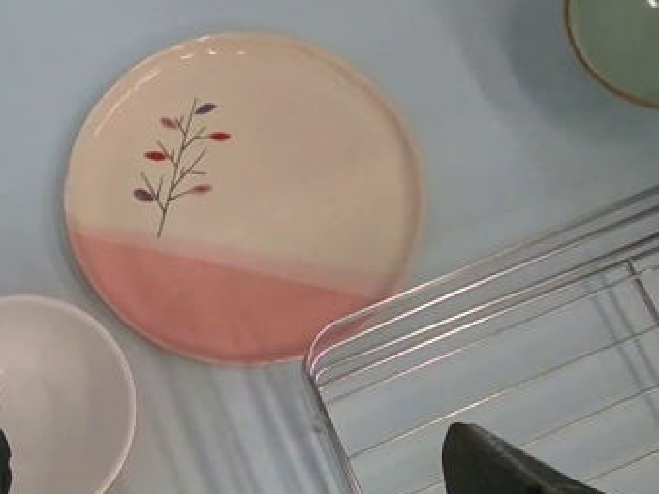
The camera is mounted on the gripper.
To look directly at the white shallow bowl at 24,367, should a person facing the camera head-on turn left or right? Right.
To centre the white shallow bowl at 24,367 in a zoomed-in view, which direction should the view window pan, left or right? Left.
